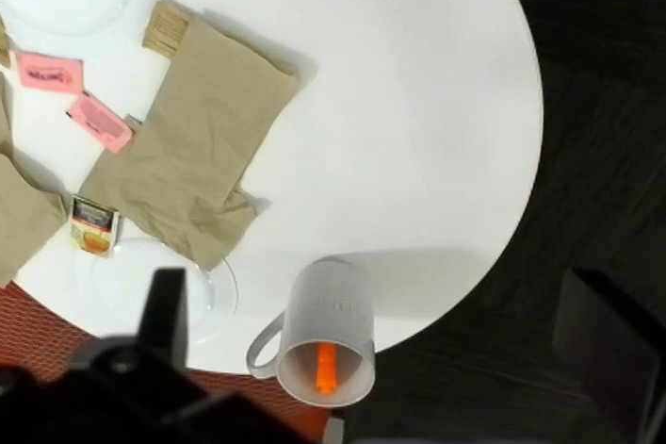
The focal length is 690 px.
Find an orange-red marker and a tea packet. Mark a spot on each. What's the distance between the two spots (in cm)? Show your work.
Orange-red marker: at (326, 368), depth ≈ 66.3 cm
Tea packet: at (93, 227), depth ≈ 72.1 cm
Offset in the image plane ≈ 27.1 cm
Depth offset = 72.1 - 66.3 = 5.8 cm
Distance = √(offset in the image plane² + depth offset²) = √(27.1² + 5.8²) = 27.7 cm
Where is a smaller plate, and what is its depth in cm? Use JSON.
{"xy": [224, 299], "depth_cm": 75.6}
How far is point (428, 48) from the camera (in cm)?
57.9
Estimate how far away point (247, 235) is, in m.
0.707
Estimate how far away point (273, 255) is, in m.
0.716
